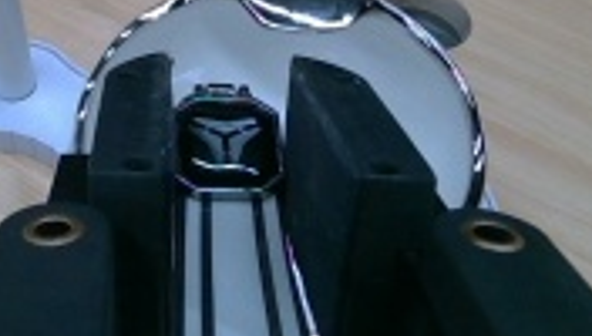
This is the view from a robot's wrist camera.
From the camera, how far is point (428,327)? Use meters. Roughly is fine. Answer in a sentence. Measured from the camera, point (428,327) is 0.08 meters away.
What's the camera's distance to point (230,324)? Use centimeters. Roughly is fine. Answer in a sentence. Point (230,324) is at a depth of 8 centimeters.
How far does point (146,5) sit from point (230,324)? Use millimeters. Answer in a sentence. Point (146,5) lies at a distance from point (230,324) of about 333 millimeters.
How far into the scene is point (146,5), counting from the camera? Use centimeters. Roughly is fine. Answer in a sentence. Point (146,5) lies at roughly 39 centimeters from the camera.
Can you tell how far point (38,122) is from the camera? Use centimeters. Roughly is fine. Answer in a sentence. The distance between the lens and point (38,122) is 32 centimeters.
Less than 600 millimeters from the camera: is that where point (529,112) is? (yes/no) Yes.
